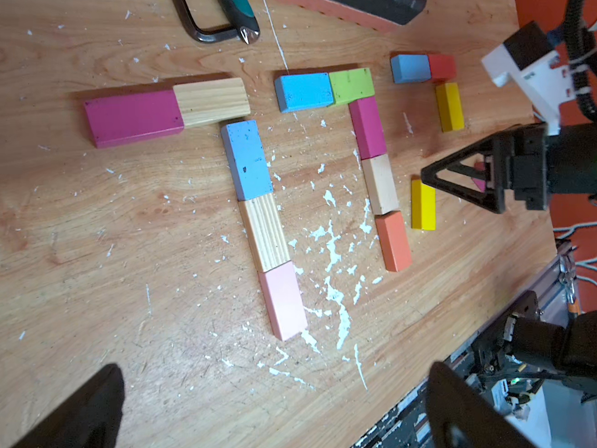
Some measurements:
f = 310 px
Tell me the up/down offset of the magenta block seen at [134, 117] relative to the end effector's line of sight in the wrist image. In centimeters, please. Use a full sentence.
The gripper's vertical error to the magenta block seen at [134, 117], expressed in its own frame, is 4.2 cm up.
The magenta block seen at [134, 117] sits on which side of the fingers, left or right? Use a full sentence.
In the photo, the magenta block seen at [134, 117] is found to the left of the gripper.
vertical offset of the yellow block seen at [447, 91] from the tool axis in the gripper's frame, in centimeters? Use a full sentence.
To bring the jaws onto the yellow block seen at [447, 91] vertically in the wrist view, the gripper should travel 3.0 cm up.
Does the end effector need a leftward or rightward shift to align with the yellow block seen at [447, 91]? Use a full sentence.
To center on the yellow block seen at [447, 91], the arm must translate right.
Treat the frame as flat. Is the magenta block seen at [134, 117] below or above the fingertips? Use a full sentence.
The magenta block seen at [134, 117] appears above the fingertips in the frame.
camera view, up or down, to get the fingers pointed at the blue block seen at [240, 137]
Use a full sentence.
In image space, the end effector points at the blue block seen at [240, 137] after moving up.
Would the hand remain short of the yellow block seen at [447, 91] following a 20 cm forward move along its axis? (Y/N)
Y
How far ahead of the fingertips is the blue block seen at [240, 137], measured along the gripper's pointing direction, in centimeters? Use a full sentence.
The remaining forward travel before the fingers are even with the blue block seen at [240, 137] is 18.9 cm.
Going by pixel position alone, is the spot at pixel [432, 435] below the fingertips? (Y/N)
Y.
